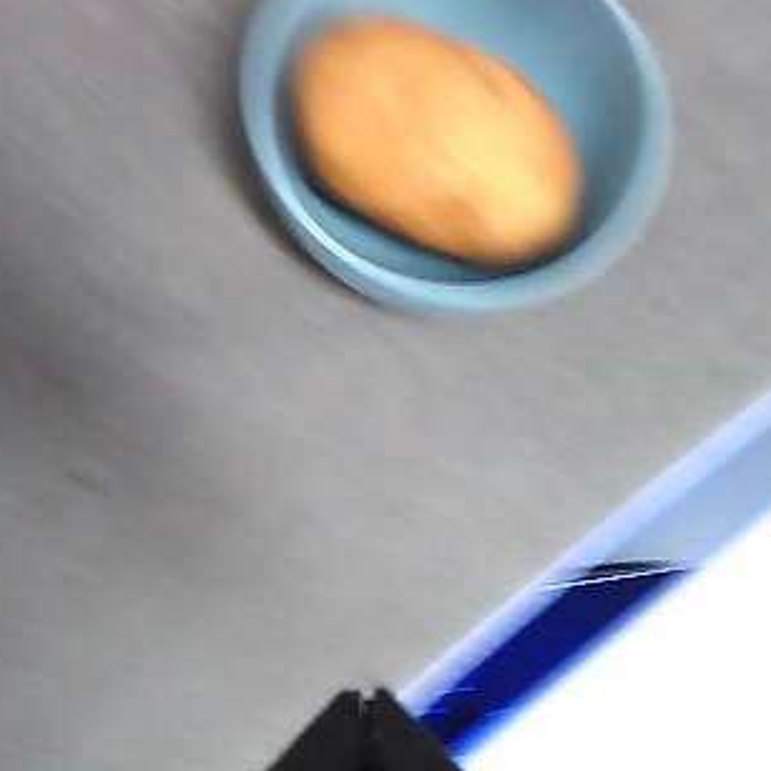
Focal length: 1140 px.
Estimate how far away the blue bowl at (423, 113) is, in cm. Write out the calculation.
True size ≈ 12.9 cm
Edges: (242, 113), (669, 113)
Size in the image = 669 - 242 = 427 px
Distance from the camera = focal length × true size / size in the image = 1140 × 12.9 / 427 = 34.4 cm
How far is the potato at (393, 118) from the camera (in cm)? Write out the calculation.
True size ≈ 9.7 cm
Edges: (291, 68), (579, 211)
Size in the image = √((579 - 291)² + (211 - 68)²) = 322 px
Distance from the camera = focal length × true size / size in the image = 1140 × 9.7 / 322 = 34.3 cm
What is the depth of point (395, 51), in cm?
33.6
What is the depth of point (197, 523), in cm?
35.5
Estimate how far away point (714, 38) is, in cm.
41.0
